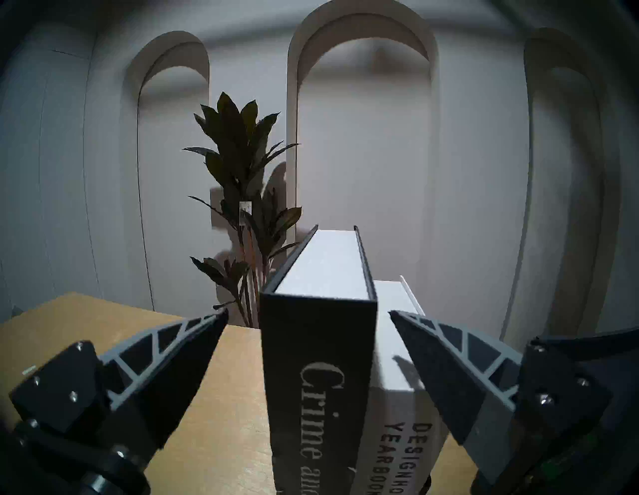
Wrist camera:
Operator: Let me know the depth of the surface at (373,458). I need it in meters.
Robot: It's 0.113 m away.
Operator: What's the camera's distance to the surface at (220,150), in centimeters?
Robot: Roughly 105.4 cm from the viewpoint.
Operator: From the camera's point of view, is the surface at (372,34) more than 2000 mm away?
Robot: No
